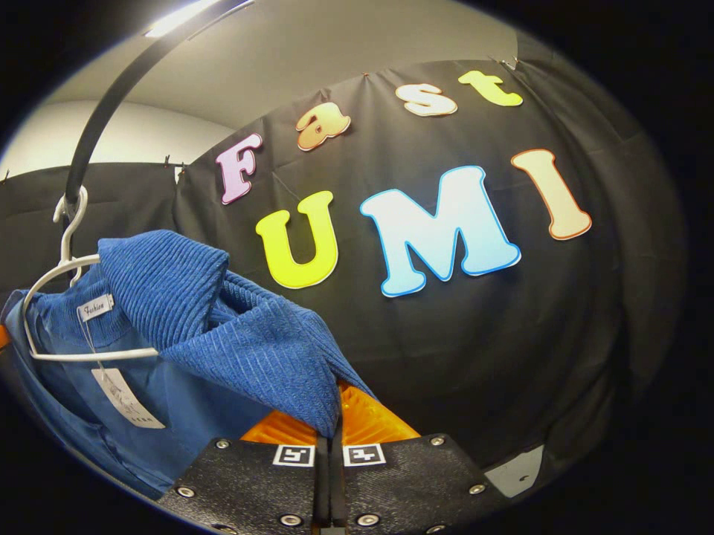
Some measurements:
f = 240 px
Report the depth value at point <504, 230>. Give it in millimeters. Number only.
510
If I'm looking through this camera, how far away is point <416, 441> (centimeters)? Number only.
6.3
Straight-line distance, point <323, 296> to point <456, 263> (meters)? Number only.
0.386
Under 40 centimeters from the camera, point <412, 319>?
No
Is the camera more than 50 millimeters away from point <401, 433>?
Yes
